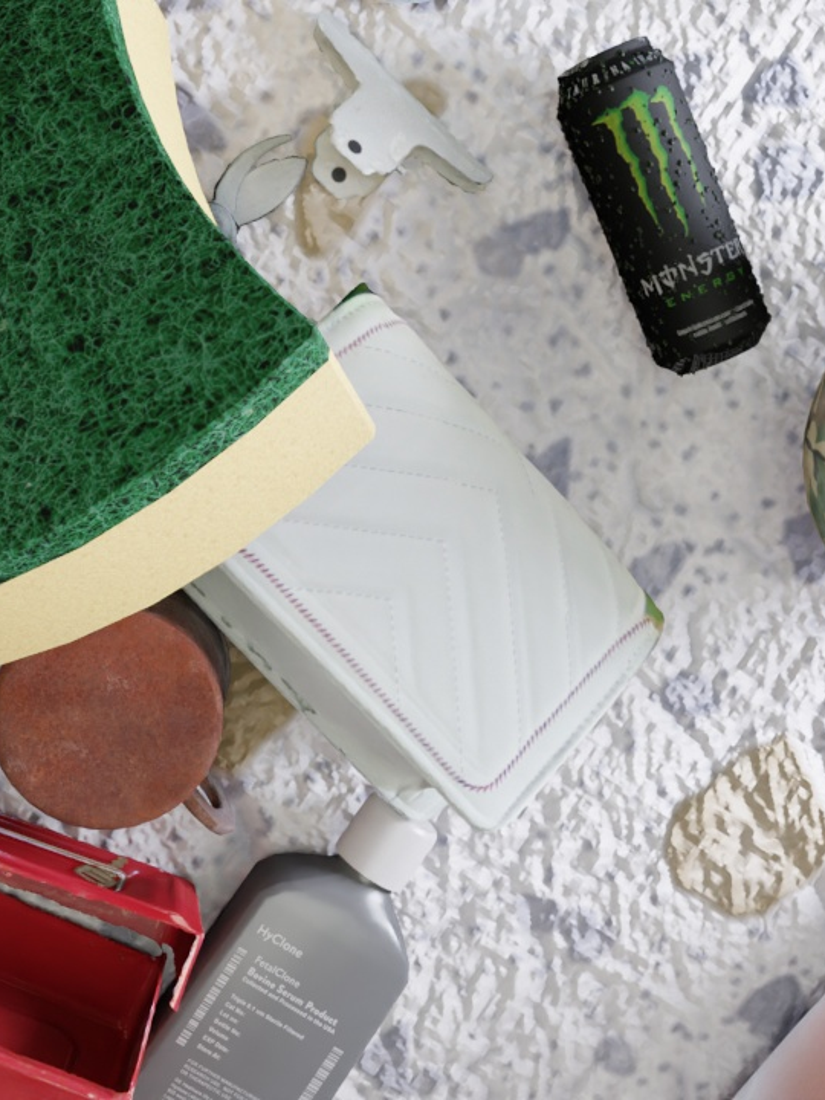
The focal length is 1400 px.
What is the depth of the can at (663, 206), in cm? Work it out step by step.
Edge pixels: (597, 53), (719, 363)
Real size: about 14.3 cm
Size in the image = sqrt((719 - 597)^2 + (363 - 53)^2) = 333 px
Depth = focal length * real size / size in the image = 1400 * 14.3 / 333 = 60.1 cm
